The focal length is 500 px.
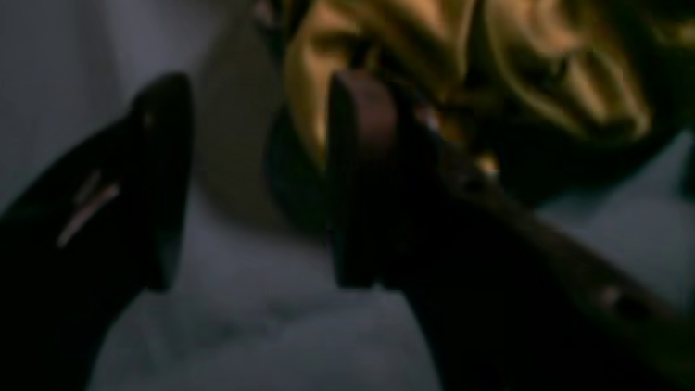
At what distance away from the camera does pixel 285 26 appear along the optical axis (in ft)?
0.726

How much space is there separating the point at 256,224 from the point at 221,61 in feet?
0.249

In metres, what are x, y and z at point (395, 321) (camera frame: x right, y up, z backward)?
(0.016, -0.046, -0.196)

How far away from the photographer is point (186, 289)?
183mm

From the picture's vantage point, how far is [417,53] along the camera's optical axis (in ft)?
0.590

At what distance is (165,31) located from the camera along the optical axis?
0.214 m

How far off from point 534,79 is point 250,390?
147 mm

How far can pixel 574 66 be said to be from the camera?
0.611 ft

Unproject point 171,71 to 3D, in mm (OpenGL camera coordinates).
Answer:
(-77, 54, -208)

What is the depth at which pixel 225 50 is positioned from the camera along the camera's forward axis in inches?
8.55

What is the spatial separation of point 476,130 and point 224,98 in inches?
4.24

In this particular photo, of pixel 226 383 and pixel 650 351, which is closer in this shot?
pixel 650 351

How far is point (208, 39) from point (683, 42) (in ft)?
0.601

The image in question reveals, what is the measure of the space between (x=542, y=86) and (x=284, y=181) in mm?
101

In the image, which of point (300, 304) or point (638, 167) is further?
point (638, 167)

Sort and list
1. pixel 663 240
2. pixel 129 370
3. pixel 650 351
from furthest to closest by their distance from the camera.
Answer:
pixel 663 240
pixel 129 370
pixel 650 351

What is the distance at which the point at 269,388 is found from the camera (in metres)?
0.179

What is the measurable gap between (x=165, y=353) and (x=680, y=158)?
0.234 metres

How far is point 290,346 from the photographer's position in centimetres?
18.5

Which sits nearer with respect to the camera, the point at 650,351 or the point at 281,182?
the point at 650,351

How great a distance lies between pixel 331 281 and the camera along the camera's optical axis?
196mm

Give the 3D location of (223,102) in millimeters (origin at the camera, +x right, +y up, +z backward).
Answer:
(-53, 40, -209)

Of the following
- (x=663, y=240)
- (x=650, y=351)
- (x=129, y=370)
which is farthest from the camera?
(x=663, y=240)
